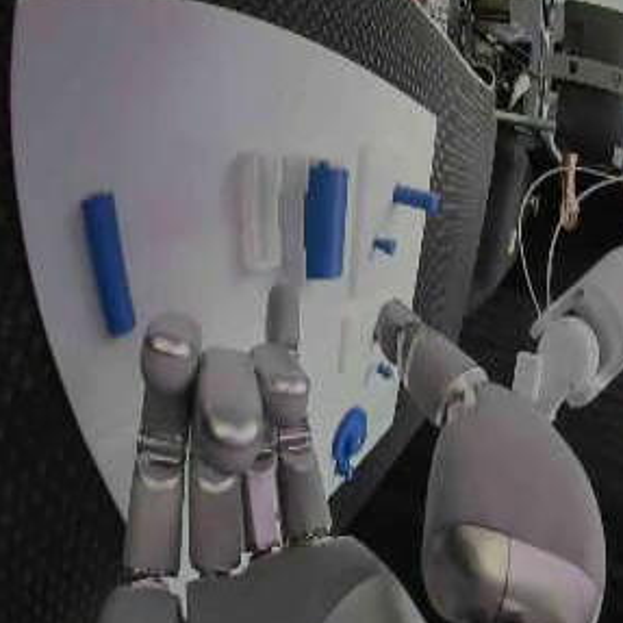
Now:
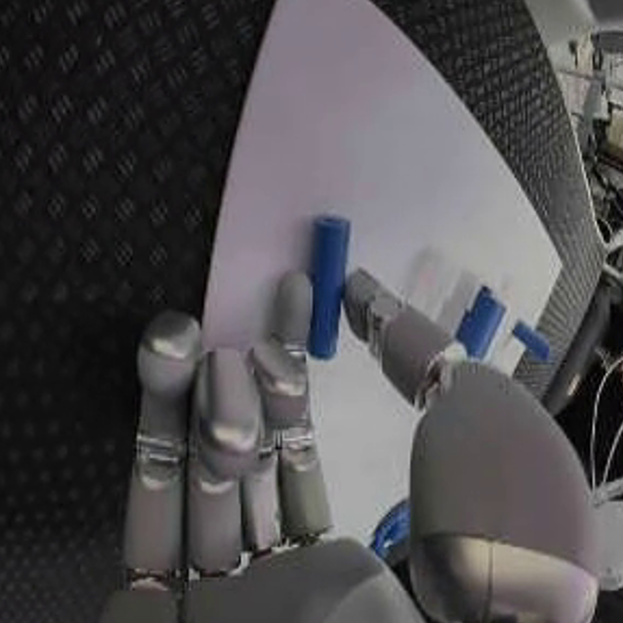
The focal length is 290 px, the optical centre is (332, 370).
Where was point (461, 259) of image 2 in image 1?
[287, 149]
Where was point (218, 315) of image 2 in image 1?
[56, 316]
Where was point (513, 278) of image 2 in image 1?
[371, 147]
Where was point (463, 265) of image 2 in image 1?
[288, 153]
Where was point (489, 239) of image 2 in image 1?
[317, 118]
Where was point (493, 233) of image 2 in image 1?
[321, 109]
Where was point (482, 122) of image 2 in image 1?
[262, 14]
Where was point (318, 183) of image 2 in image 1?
[97, 160]
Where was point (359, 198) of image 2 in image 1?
[141, 149]
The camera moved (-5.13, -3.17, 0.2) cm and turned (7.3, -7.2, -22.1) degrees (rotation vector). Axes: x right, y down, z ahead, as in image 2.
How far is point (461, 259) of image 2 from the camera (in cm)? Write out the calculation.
Same point in image 1: (287, 149)
Lens distortion: too large to triangulate
Estimated depth ≈ 17.3 cm
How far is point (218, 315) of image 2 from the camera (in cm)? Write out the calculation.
Same point in image 1: (56, 316)
Lens distortion: too large to triangulate
Estimated depth ≈ 11.0 cm
